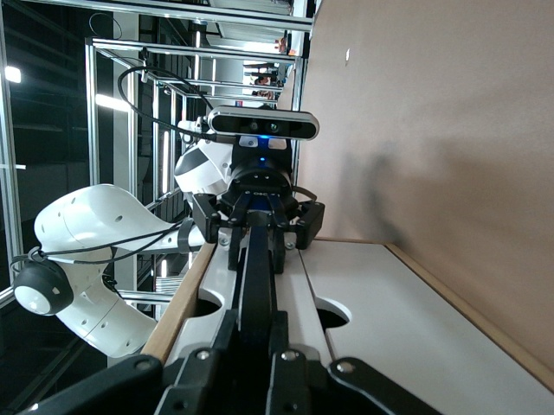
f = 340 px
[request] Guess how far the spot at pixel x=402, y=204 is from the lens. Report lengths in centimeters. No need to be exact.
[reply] approximately 37 centimeters
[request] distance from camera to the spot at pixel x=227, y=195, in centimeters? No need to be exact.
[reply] approximately 31 centimeters
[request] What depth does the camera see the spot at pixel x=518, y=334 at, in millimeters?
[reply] approximately 197 millimeters
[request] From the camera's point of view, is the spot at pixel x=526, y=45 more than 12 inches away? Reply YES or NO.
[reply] NO
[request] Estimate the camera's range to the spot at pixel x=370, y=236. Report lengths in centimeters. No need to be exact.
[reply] approximately 47 centimeters
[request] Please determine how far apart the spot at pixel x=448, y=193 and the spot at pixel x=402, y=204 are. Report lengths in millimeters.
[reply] approximately 91 millimeters
